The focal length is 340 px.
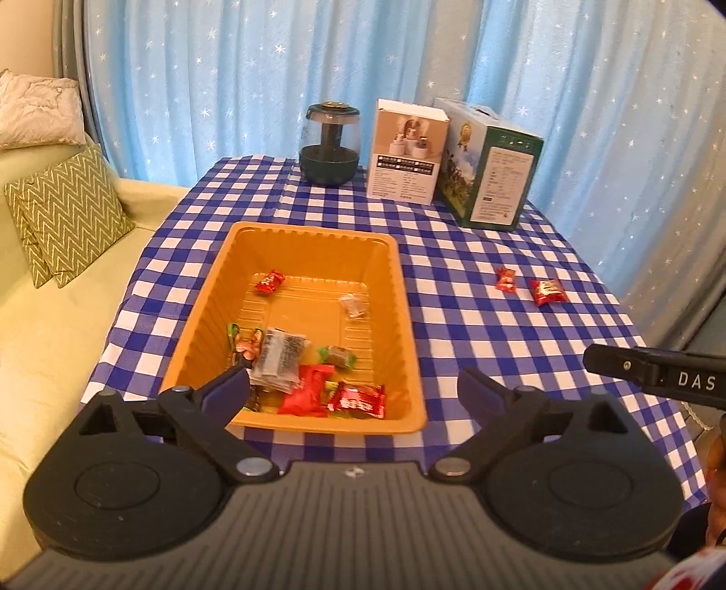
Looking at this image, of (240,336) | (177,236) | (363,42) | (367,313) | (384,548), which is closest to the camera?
(384,548)

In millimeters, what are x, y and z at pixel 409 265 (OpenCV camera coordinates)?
(83, -32, 496)

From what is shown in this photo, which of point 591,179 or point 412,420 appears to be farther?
point 591,179

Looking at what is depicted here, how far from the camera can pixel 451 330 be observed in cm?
41.3

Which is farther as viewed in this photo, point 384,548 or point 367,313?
point 367,313

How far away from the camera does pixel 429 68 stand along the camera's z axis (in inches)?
25.86

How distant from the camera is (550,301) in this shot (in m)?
0.474

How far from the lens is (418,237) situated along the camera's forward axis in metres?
0.560

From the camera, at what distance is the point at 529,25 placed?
1.808 ft

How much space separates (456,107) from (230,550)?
721 mm

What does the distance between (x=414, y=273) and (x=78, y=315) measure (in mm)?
901

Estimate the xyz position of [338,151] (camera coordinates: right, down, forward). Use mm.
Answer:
(-32, -276, 651)

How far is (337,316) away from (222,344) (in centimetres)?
14.2

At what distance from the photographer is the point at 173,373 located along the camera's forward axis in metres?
0.247

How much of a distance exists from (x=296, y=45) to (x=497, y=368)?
890mm

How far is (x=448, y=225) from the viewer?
59.7 cm

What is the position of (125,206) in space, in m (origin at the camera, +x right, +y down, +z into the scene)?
(-0.840, -0.296, 1.017)

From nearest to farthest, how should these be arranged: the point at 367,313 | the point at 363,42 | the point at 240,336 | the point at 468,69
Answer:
the point at 240,336, the point at 367,313, the point at 468,69, the point at 363,42

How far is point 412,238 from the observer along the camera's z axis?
21.80 inches

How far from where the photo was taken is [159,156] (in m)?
1.048

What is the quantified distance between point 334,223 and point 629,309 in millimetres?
1245

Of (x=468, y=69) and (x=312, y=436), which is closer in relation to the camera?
(x=312, y=436)

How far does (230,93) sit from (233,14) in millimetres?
262
